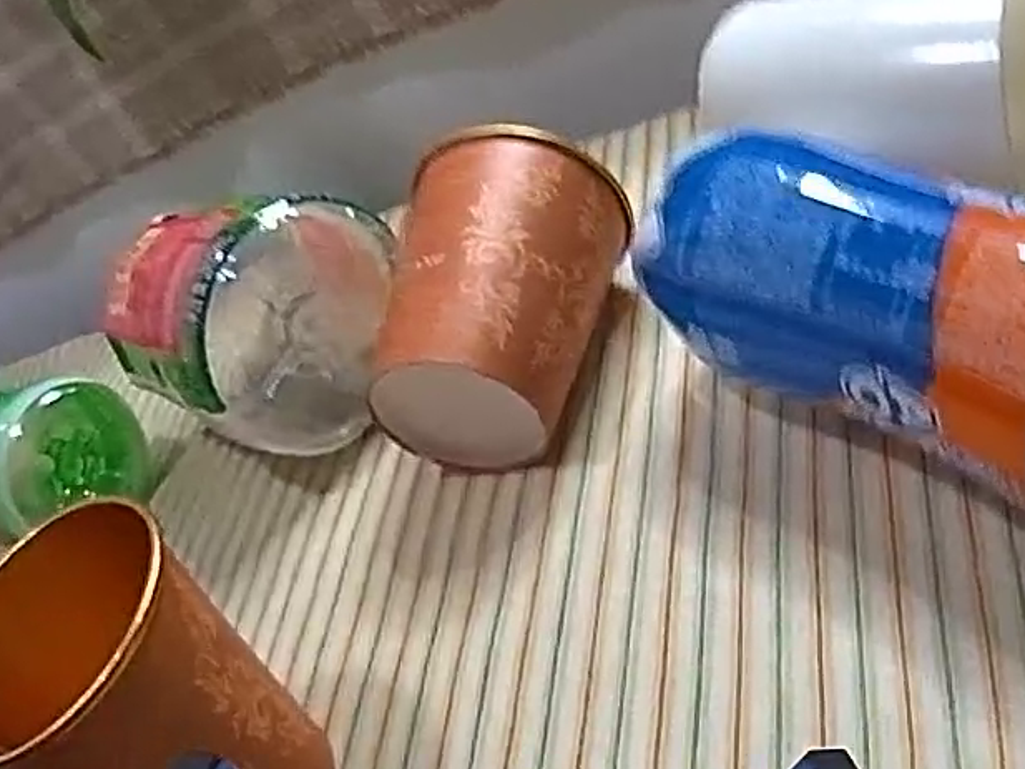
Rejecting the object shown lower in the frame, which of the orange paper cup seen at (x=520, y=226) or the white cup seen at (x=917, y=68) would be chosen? The white cup.
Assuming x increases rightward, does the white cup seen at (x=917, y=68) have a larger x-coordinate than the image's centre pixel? Yes.
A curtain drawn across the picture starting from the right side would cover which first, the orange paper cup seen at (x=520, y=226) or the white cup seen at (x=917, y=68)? The white cup.
